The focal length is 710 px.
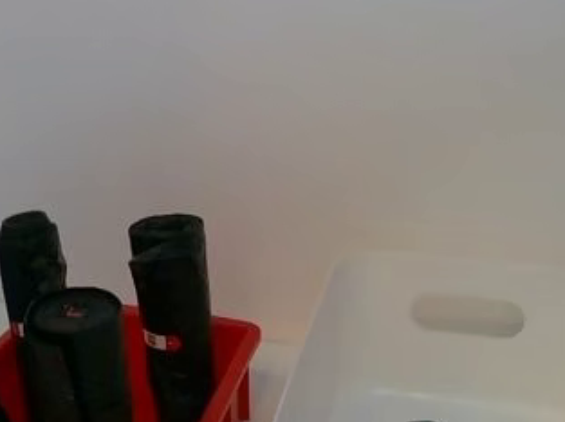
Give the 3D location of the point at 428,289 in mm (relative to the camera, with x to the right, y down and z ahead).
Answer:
(106, 58, 524)

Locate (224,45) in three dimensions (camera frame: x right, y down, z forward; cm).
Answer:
(-4.5, -12.7, 54.9)

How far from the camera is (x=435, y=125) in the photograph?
533 mm

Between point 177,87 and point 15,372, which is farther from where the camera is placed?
point 177,87

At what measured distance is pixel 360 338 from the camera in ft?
1.766

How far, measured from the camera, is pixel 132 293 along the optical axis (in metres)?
0.645

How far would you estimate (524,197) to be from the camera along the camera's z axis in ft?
1.759

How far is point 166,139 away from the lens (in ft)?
1.921

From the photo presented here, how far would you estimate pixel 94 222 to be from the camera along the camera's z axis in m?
0.628

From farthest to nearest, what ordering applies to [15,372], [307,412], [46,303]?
[15,372] → [307,412] → [46,303]

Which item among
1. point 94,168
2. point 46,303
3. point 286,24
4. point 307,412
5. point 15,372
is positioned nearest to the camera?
point 46,303

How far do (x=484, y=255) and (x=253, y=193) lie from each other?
0.188 metres

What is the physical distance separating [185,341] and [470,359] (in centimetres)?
21.7

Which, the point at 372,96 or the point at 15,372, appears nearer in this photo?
the point at 15,372

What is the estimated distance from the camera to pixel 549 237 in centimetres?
54.2

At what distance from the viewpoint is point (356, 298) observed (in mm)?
529

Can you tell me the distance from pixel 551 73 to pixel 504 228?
4.67 inches

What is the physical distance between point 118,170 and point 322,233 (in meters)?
0.182

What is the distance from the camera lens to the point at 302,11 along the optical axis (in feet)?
1.729

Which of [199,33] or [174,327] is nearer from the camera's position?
[174,327]

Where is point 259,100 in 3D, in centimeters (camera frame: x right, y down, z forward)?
(-1.9, -8.6, 55.7)

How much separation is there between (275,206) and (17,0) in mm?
270

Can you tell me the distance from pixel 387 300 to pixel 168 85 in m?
0.240
